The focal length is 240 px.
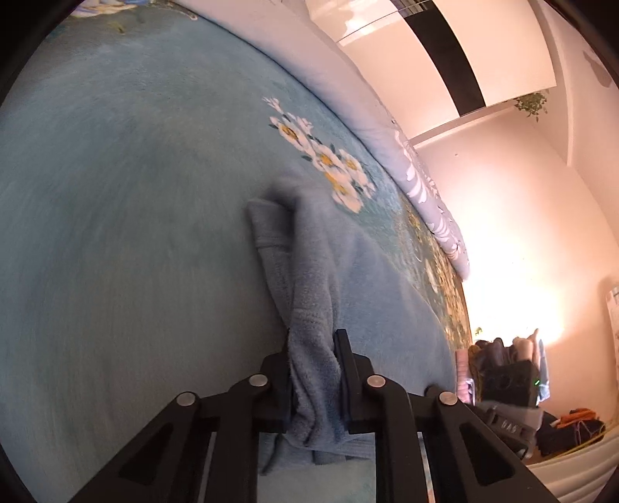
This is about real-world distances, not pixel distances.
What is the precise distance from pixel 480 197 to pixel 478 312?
1.420 m

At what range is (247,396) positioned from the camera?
69 millimetres

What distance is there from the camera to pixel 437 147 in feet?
9.408

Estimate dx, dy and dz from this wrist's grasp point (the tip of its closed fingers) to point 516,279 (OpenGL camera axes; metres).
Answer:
(2.138, -0.028, -1.714)

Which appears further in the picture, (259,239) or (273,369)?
(259,239)

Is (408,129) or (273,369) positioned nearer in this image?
(273,369)

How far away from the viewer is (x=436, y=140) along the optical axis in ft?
9.532

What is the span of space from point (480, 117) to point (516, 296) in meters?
2.697

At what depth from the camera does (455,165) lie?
103.91 inches

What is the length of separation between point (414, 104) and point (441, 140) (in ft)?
6.775

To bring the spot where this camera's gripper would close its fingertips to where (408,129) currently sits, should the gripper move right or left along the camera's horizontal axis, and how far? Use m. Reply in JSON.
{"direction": "right", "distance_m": 0.755}

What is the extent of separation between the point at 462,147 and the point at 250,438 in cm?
382.6

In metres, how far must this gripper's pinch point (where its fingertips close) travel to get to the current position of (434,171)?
3.508

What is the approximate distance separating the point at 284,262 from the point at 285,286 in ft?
0.044

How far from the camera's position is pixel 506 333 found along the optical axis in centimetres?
178.1

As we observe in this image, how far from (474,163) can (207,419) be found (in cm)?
361.5

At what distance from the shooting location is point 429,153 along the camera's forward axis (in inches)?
115.71

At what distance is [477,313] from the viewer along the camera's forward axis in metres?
2.062

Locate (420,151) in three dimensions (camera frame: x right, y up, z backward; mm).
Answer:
(1634, 1854, -3037)

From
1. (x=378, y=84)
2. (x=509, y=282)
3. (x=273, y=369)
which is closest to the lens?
(x=273, y=369)

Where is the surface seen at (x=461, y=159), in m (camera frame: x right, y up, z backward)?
(2.066, 1.584, -2.587)

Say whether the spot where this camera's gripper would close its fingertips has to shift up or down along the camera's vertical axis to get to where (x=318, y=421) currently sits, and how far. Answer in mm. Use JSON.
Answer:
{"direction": "down", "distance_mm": 23}

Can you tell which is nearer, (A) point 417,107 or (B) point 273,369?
(B) point 273,369

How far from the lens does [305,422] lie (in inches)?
3.22

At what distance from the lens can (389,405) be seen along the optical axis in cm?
6.6

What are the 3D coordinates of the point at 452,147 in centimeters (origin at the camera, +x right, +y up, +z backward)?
(203.9, 184.5, -270.7)

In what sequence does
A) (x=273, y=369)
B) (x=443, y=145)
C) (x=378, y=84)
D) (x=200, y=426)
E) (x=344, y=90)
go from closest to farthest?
(x=200, y=426), (x=273, y=369), (x=344, y=90), (x=378, y=84), (x=443, y=145)
